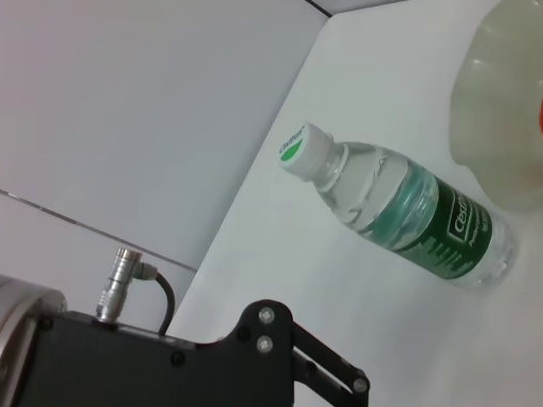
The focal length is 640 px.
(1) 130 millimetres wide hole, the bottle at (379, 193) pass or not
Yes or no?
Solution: Yes.
